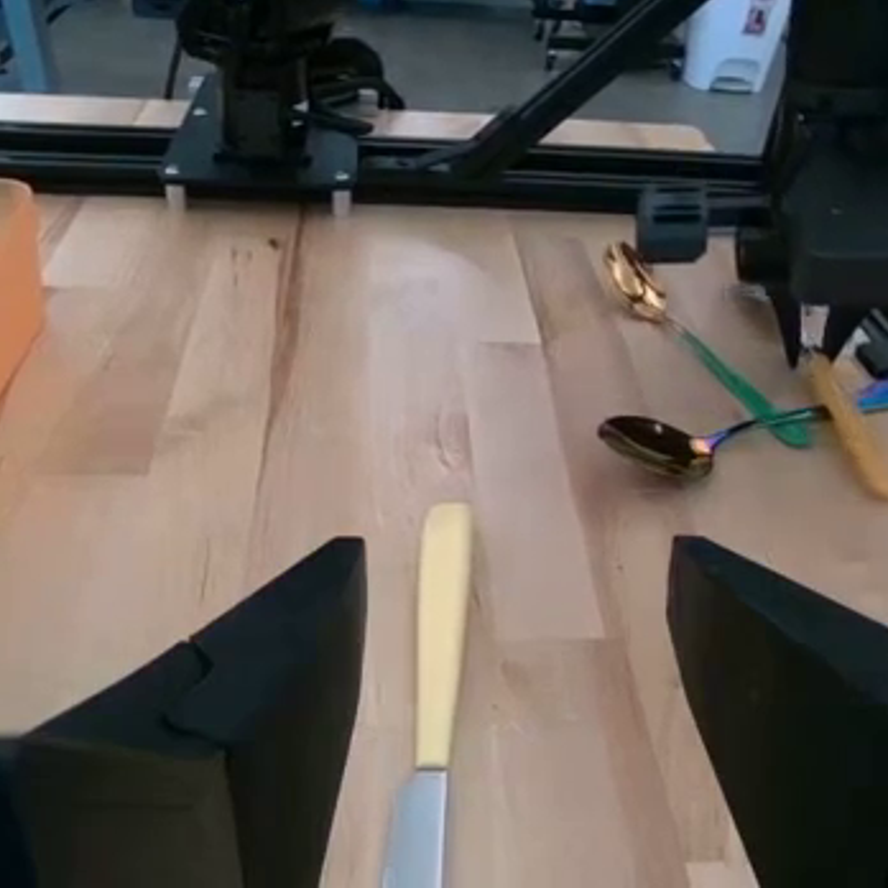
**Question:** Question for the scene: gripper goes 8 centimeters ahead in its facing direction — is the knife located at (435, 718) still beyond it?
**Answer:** Yes.

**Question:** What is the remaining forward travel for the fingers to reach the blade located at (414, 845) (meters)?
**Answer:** 0.086

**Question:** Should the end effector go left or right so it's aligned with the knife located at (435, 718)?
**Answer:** left

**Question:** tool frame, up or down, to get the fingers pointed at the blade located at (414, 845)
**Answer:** down

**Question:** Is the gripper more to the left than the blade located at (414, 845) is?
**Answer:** No.

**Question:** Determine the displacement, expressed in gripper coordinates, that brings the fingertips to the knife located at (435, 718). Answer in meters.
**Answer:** left 0.014, then down 0.119, then forward 0.120

